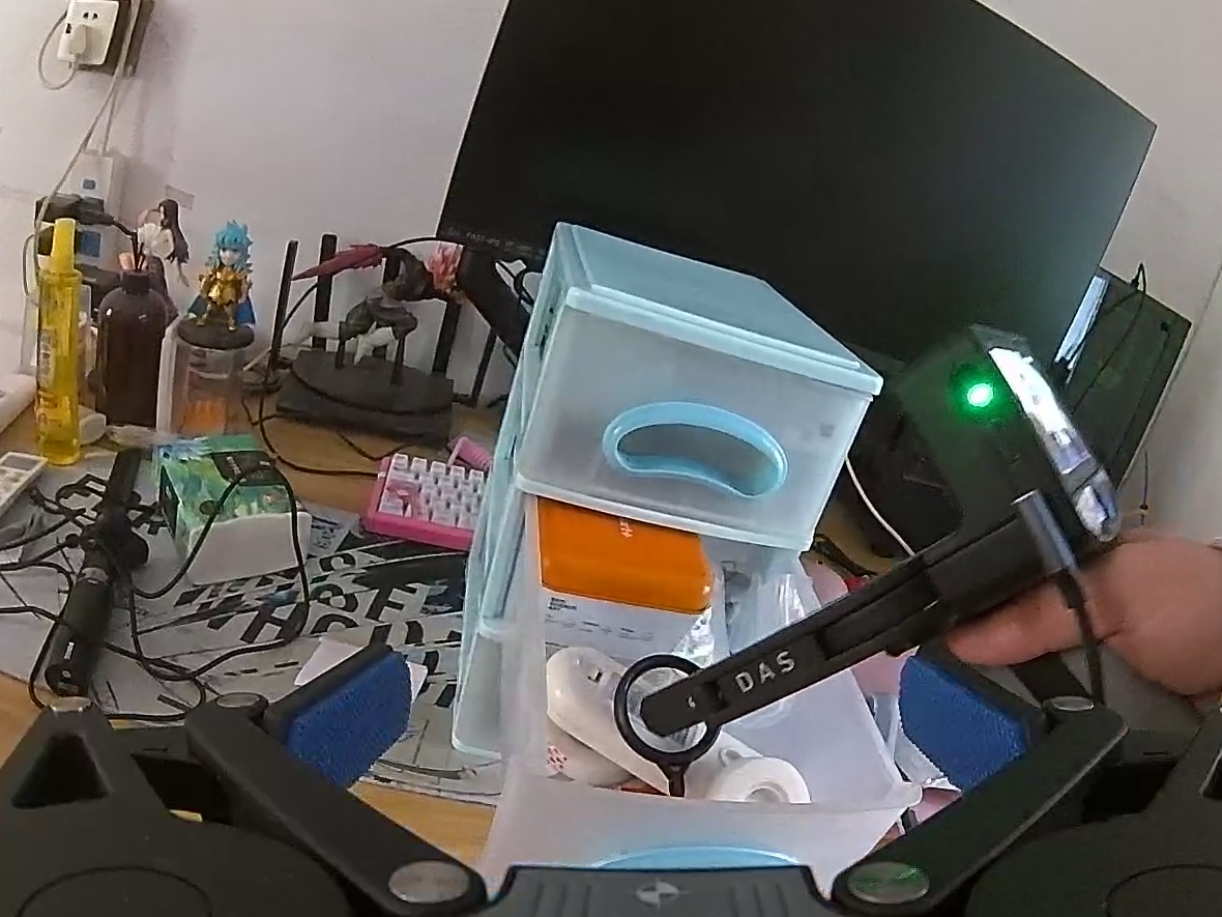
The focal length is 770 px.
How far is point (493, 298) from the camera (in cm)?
77.3
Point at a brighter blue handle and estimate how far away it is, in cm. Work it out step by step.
Position in the image: (685, 440)
Edge pixels: (607, 426), (788, 464)
Size in pixels = sqrt((788 - 607)^2 + (464 - 426)^2) = 185 px
Real size: about 9.1 cm
Distance from the camera = focal length * real size / size in pixels = 770 * 9.1 / 185 = 37.9 cm
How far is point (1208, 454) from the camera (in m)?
1.006
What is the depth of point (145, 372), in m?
0.586
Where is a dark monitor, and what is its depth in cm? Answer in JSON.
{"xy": [714, 76], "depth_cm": 53.6}
